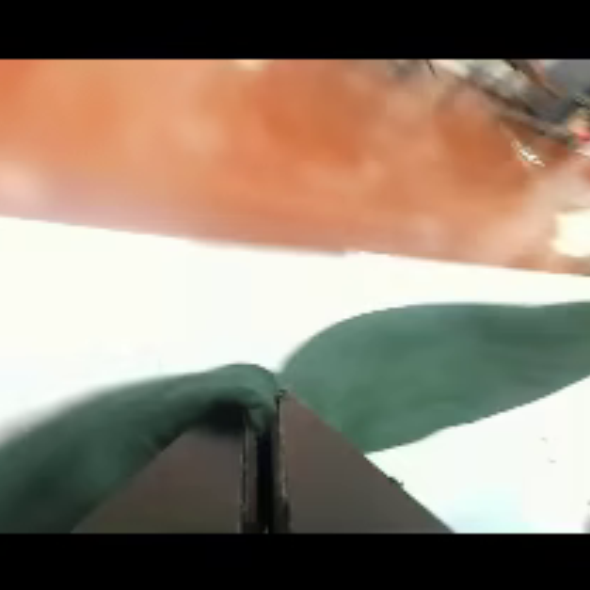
Question: Where along the depth axis is pixel [49, 258], counting from the camera? Tell me briefly.
Answer: 0.721 metres, roughly.

Question: Where along the depth axis is pixel [255, 331], counting from the camera? Tell me briefly.
Answer: 0.853 metres, roughly.

Question: Where along the depth axis is pixel [15, 269], counting from the camera? Tell me briefly.
Answer: 0.686 metres, roughly.

Question: Where along the depth axis is pixel [55, 348], counting from the camera? Tell me briefly.
Answer: 0.667 metres, roughly.

Question: Where along the depth axis is pixel [402, 461], counting from the camera? Tell me briefly.
Answer: 0.853 metres, roughly.

Question: Where along the depth axis is pixel [444, 464], counting from the camera? Tell me briefly.
Answer: 0.903 metres, roughly.

Question: Tell me the distance from the camera to pixel [258, 280]. Tell me briefly.
Answer: I'd say 0.914 metres.

Question: What is the true 3D distance from pixel [255, 331] to pixel [444, 464]? Tell me briefly.
Answer: 0.310 metres

